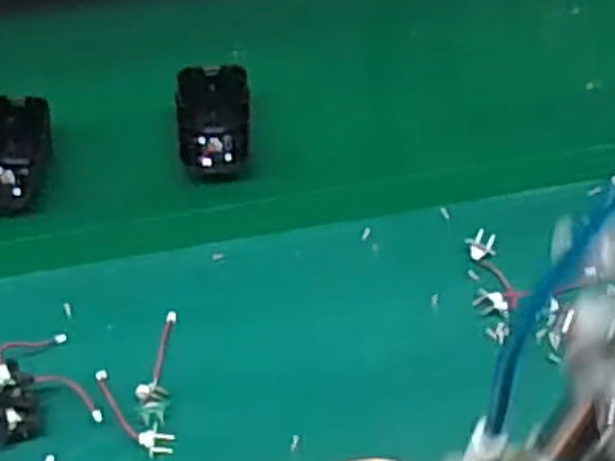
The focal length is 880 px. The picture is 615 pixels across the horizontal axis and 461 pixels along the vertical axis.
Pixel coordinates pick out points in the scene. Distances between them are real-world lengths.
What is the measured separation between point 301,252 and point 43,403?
6.31 inches

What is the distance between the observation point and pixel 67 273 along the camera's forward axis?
48.0cm

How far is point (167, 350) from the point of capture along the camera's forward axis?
0.444 metres

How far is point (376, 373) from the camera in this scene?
0.458m

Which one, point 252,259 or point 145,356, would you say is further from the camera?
point 252,259

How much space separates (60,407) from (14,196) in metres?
0.145

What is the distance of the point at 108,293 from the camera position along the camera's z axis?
468 mm

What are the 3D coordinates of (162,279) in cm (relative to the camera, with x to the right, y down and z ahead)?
(-7.9, 2.7, 47.2)

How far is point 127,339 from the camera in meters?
0.446

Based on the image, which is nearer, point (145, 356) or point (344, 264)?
point (145, 356)

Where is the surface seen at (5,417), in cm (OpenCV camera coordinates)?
(-14.3, 8.8, 40.9)

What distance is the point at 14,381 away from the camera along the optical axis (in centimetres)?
40.9

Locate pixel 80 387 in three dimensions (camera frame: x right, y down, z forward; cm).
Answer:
(-11.0, 7.7, 42.3)

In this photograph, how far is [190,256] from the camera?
0.485m

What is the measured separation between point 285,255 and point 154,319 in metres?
0.082

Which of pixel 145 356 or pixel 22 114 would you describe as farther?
pixel 22 114

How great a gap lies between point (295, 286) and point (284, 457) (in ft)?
0.306

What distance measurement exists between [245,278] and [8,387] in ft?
0.448

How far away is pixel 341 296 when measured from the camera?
47.8cm

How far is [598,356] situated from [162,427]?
268 mm

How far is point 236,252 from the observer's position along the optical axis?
0.488 metres
